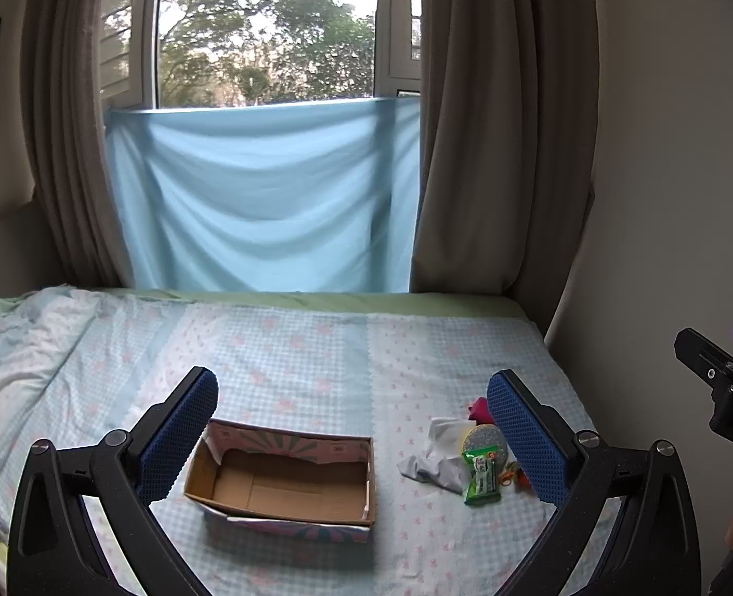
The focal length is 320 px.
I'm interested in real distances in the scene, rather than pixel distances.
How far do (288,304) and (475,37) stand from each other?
3.243 ft

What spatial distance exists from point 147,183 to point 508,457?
4.905 feet

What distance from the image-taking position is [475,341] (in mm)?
880

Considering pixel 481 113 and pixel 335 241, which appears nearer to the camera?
pixel 481 113

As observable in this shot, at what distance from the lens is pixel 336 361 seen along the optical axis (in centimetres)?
81.7

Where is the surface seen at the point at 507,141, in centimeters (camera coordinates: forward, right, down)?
(74.5, 39.4, -42.5)

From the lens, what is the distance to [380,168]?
1055 mm

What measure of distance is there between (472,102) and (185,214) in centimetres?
110.7

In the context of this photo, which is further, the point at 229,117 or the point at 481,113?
the point at 229,117

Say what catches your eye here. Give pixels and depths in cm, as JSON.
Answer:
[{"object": "bed", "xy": [302, 357], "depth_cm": 82.3}, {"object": "box", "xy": [282, 487], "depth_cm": 52.6}]

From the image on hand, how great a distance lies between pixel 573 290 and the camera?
0.946 meters

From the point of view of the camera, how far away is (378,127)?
3.193 ft

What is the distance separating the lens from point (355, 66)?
87.8 cm

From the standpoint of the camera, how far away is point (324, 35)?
80.7 centimetres

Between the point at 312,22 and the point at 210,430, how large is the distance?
1.225 meters

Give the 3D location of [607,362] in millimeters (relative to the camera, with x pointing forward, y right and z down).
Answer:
(747, 725, 205)

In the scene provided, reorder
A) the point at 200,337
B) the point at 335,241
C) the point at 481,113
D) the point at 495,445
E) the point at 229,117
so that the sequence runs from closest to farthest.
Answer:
the point at 495,445 < the point at 481,113 < the point at 200,337 < the point at 229,117 < the point at 335,241

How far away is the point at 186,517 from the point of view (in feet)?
1.418
